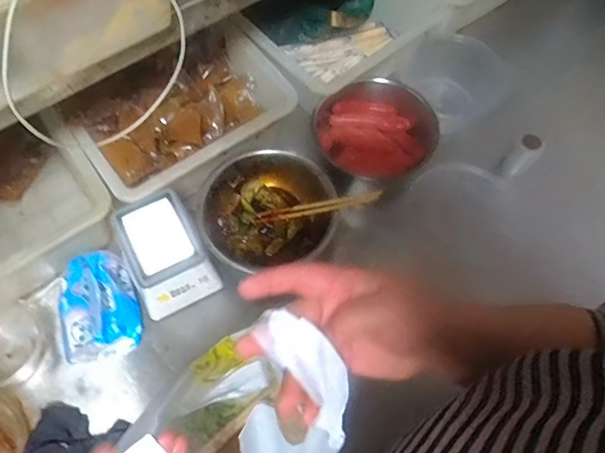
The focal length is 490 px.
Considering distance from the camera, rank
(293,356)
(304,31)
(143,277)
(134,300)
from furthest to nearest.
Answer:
1. (304,31)
2. (134,300)
3. (143,277)
4. (293,356)

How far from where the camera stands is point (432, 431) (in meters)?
0.350

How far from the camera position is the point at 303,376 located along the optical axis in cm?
31.4

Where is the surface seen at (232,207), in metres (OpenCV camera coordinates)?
(-0.102, -0.029, 0.712)

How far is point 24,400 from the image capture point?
60.9 centimetres

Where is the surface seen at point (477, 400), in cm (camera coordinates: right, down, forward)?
(11.6, 11.5, 33.9)

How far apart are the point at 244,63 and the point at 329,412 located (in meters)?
0.560

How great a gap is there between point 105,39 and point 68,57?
3.7cm

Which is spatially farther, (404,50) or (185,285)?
(404,50)

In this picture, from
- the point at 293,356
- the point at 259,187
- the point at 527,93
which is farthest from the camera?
the point at 527,93

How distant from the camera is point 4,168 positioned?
69.8 cm

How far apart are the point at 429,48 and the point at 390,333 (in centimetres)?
66.1

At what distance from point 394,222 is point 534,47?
0.563 m

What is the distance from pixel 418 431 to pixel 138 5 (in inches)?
16.29

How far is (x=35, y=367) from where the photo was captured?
0.634 meters

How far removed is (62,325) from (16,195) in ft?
0.738

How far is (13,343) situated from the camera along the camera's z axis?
63.1cm

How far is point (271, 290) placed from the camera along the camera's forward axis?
1.075ft

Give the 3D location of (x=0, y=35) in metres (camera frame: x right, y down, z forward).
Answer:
(-0.210, -0.132, 0.326)

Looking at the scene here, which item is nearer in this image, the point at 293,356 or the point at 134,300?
the point at 293,356

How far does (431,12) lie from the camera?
31.87 inches

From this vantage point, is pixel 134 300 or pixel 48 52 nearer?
pixel 48 52

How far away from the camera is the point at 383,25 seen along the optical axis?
90.9cm
